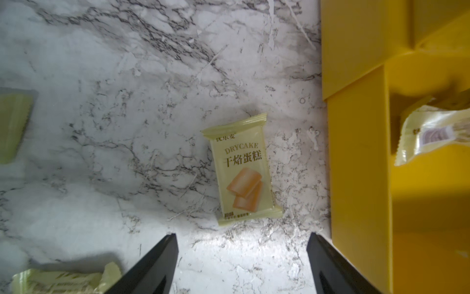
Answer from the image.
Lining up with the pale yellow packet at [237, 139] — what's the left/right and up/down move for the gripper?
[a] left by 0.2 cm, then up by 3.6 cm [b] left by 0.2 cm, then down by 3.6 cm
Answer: [a]
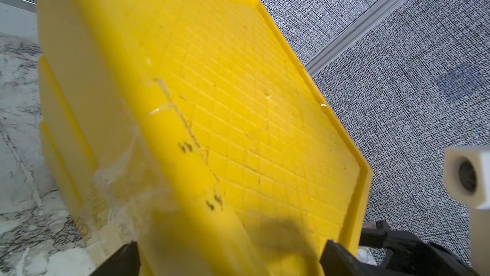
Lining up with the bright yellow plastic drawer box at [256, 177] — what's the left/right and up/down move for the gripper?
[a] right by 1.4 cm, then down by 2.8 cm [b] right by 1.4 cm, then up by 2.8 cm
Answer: [b]
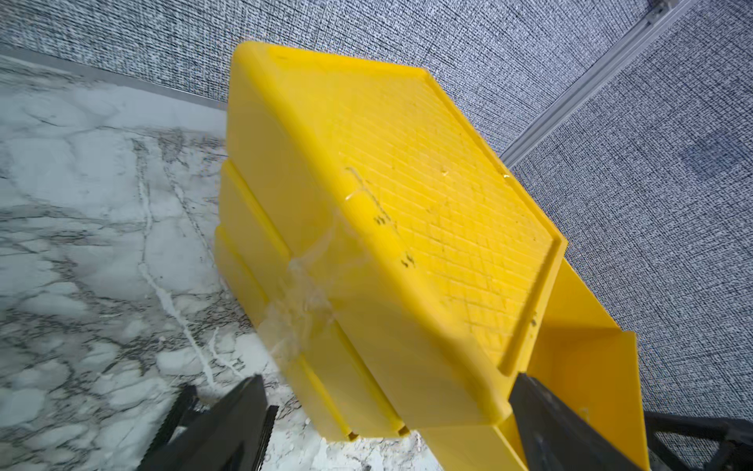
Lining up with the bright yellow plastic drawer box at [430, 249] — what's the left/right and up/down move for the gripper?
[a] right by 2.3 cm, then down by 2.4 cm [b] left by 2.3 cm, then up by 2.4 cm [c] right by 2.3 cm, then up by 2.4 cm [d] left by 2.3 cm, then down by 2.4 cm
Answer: [c]
